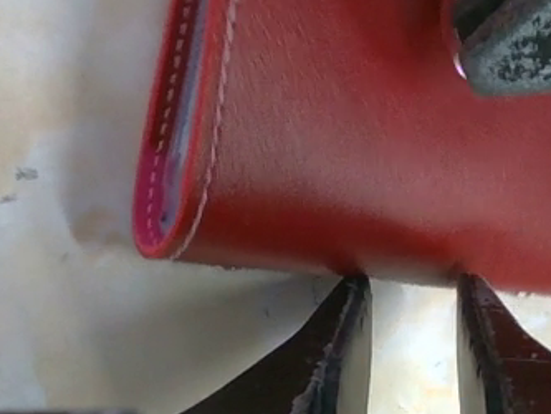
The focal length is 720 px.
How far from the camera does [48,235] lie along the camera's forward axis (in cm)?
12.9

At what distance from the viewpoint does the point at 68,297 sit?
0.131m

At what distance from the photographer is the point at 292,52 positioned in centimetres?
11.8

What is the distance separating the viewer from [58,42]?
12.8cm

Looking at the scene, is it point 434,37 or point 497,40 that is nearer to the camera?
point 497,40

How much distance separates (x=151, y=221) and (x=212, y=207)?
0.049ft

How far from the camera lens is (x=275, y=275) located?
0.484ft

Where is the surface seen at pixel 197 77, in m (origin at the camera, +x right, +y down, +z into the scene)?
(-0.011, -0.020, 0.115)

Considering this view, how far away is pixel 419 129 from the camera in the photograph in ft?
0.422

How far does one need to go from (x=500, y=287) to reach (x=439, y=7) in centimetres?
6.0

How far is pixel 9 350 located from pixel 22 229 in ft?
0.066

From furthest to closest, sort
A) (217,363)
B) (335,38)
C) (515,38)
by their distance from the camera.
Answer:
1. (217,363)
2. (335,38)
3. (515,38)

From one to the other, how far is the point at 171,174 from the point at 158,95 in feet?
0.051

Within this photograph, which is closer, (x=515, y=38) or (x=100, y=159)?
(x=515, y=38)

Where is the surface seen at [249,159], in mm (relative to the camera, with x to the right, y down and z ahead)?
(-4, -8, 118)

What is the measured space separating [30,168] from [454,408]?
108 millimetres

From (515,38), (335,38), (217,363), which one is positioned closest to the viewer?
(515,38)

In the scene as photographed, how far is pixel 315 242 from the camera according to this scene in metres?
0.128

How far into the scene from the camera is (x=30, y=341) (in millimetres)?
129

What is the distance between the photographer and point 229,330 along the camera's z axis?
14.4 centimetres

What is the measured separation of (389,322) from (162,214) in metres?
0.062

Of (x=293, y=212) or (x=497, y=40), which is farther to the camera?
(x=293, y=212)

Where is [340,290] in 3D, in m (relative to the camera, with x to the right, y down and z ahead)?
(0.012, 0.015, 0.133)
